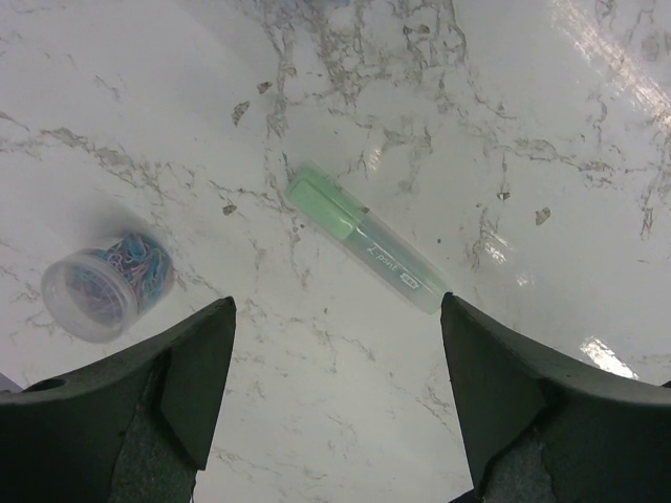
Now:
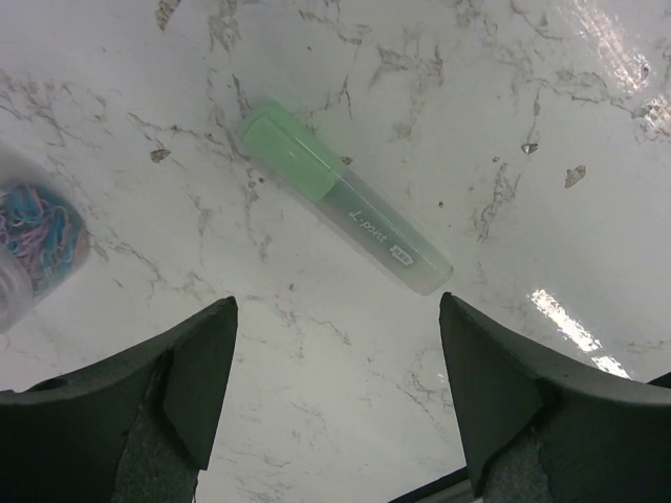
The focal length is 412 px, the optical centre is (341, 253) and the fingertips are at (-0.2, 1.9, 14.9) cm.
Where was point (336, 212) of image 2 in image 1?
[358, 248]
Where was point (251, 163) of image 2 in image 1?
[294, 214]
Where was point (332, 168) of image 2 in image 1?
[354, 215]
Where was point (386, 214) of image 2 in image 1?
[396, 248]
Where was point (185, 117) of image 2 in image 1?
[248, 182]
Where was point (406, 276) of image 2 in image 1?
[414, 298]
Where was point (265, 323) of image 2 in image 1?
[305, 341]
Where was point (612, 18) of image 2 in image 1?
[550, 102]
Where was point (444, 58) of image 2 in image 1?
[431, 134]
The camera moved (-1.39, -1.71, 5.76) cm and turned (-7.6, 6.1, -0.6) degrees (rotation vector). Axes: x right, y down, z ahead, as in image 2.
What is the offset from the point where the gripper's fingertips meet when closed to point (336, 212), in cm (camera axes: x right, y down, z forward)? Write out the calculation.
Same point in image 1: (358, 248)
Lens distortion: small
Without the rotation = (358, 248) rotated by (7.6, -6.1, 0.6) degrees = (314, 193)
Disparity in x = 314 - 336 = -22 px
Pixels from centre = 314 - 341 = -27 px
Depth = (focal length × move right - pixels from centre × move ahead) / disparity = (412 × (-1.39) - (-27) × 5.76) / (-22) = (-572.68 - (-155.52)) / (-22) = -417.16 / (-22) = 19.0 cm
Right of the camera = (x - centre x) × depth / focal length = (336 - 341) × 19.0 / 412 = -0.2 cm
Down from the camera = (y - centre y) × depth / focal length = (212 - 253) × 19.0 / 412 = -1.9 cm
From the fingertips = (right, down, depth) - fingertips = (-0.2, -1.9, 19.0) - (-0.2, 1.9, 14.9) = (0.0, -3.8, 4.1) cm
Between the fingers? no
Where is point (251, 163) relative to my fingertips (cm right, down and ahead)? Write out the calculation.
Same point in image 1: (294, 214)
Lens distortion: small
Without the rotation = (294, 214) rotated by (7.6, -6.1, 0.6) degrees = (248, 156)
Disparity in y = 156 - 163 = -7 px, too small to triangulate
Depth by eye ≈ 19.1 cm
Right of the camera = (x - centre x) × depth / focal length = (251 - 341) × 19.1 / 412 = -4.2 cm
Down from the camera = (y - centre y) × depth / focal length = (163 - 253) × 19.1 / 412 = -4.2 cm
From the fingertips = (right, down, depth) - fingertips = (-4.2, -4.2, 19.1) - (-0.2, 1.9, 14.9) = (-4.0, -6.1, 4.2) cm
Between the fingers? no
